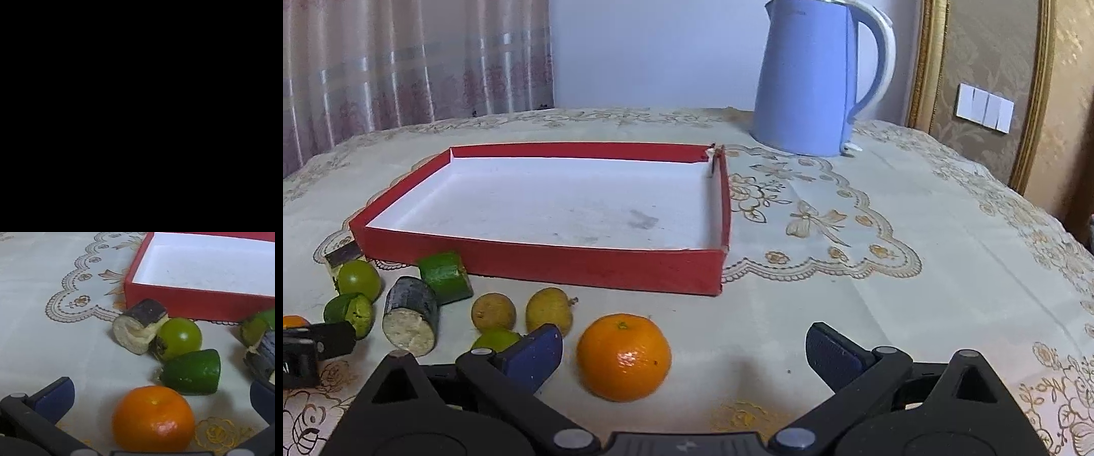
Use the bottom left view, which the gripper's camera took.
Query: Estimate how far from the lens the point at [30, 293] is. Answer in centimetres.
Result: 28.8 centimetres
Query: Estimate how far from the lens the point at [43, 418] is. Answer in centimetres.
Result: 8.3 centimetres
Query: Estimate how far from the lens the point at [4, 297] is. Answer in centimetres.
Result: 28.5 centimetres
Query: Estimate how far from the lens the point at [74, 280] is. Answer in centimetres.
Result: 30.4 centimetres
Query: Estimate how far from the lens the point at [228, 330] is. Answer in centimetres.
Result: 22.1 centimetres
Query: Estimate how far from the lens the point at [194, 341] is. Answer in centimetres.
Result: 18.5 centimetres
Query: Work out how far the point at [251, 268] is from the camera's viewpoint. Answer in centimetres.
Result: 30.1 centimetres
